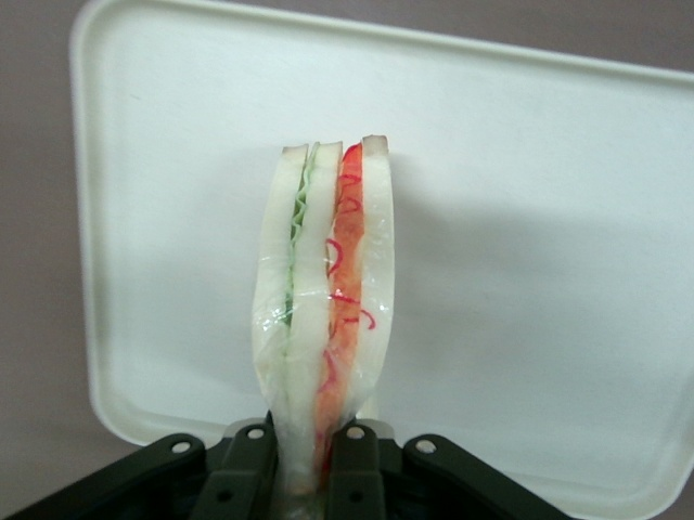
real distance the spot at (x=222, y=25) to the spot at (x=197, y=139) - 2.3in.
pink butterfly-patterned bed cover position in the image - Not in view.
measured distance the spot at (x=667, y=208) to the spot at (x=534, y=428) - 5.9in.
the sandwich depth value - 5.3in.
